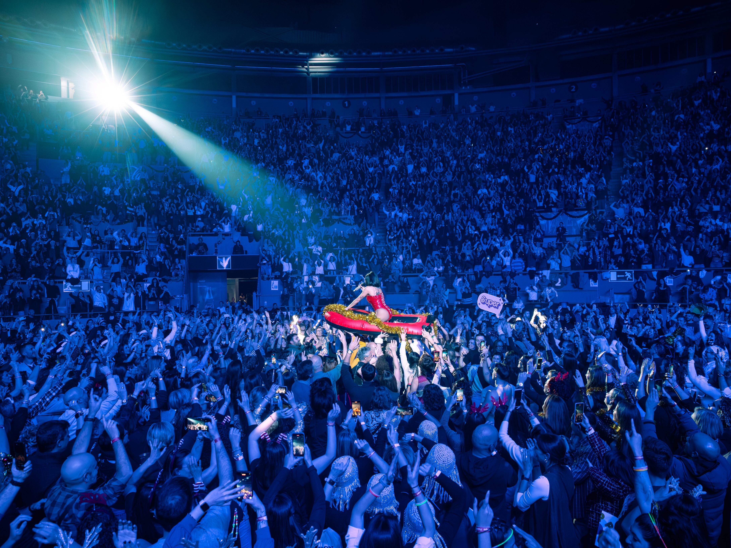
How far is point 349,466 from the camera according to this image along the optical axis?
3.33 meters

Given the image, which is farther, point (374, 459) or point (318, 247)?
point (318, 247)

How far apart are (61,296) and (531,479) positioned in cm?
2112

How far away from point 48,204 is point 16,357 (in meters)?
16.4

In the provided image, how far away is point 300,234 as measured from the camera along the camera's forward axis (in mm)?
23541

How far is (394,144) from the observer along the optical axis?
27.6 metres

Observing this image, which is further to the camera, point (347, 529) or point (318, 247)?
point (318, 247)

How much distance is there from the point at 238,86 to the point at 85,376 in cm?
2825

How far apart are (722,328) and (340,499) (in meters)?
10.0

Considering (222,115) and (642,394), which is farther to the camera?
(222,115)

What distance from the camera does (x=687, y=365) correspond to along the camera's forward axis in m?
5.57

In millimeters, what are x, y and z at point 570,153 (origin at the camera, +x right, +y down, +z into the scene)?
(9843, -5791, 24820)

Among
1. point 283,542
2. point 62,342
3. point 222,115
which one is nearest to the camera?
point 283,542

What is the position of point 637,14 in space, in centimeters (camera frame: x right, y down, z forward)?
(1451, -1386, 2750)

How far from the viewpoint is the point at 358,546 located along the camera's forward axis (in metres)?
2.79

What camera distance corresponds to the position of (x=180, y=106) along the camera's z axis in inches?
1197

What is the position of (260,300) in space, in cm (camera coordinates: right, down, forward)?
(-447, 114, 2252)

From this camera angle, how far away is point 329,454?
12.2 feet

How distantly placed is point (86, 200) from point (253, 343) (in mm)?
17032

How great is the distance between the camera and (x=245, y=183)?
25.3 meters

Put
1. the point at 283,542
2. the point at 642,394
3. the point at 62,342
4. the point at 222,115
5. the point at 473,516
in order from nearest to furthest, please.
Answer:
the point at 283,542 → the point at 473,516 → the point at 642,394 → the point at 62,342 → the point at 222,115

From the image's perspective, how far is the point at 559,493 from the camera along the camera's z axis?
327 centimetres

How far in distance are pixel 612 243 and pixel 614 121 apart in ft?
29.3
